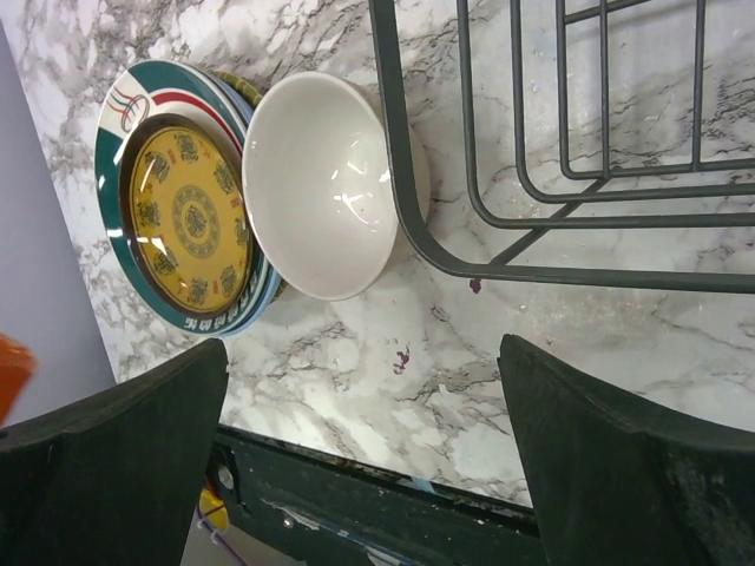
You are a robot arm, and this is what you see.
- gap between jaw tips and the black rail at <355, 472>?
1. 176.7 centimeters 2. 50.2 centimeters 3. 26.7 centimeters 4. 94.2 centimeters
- 3.
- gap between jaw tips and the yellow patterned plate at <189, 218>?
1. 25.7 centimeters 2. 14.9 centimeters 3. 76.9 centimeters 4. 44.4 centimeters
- 1.
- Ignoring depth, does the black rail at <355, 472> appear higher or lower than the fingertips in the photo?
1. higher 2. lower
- 2.
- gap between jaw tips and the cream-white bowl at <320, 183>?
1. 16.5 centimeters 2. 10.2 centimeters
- 1.
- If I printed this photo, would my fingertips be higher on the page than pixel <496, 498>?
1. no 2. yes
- 2.
